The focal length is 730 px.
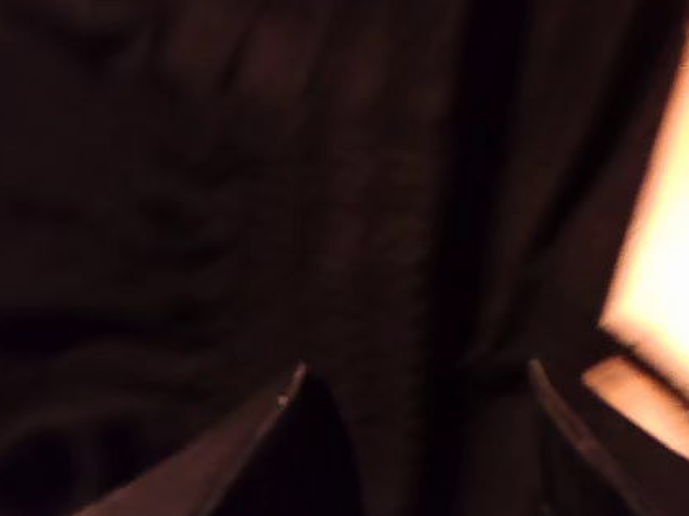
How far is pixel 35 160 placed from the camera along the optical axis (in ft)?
0.823

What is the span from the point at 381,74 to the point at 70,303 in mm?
116

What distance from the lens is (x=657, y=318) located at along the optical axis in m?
0.155

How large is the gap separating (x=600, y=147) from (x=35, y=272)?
171mm

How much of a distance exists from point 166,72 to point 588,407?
0.178m

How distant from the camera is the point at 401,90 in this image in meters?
0.185

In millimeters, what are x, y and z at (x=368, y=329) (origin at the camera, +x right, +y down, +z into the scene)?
(6, 17, 172)

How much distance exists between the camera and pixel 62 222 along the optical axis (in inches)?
9.40

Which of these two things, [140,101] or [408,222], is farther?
[140,101]

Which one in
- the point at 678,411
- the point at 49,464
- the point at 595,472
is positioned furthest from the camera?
the point at 49,464

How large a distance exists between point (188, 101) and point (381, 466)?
0.418 feet

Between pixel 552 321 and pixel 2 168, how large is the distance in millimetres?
189

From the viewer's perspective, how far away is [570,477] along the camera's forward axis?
0.350 ft

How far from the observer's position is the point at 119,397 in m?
0.212

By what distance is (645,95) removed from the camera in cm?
17.1

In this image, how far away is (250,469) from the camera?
0.328 ft

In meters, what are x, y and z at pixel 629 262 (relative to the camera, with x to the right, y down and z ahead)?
(0.064, 0.001, 0.161)

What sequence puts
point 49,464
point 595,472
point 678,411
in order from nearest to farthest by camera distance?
point 595,472 → point 678,411 → point 49,464

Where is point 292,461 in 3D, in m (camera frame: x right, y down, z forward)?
(-0.008, 0.032, 0.119)

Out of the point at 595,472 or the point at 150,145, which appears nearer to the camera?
the point at 595,472

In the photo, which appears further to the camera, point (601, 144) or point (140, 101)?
point (140, 101)

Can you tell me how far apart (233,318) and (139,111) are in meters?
0.080

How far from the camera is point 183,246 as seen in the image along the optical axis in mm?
218
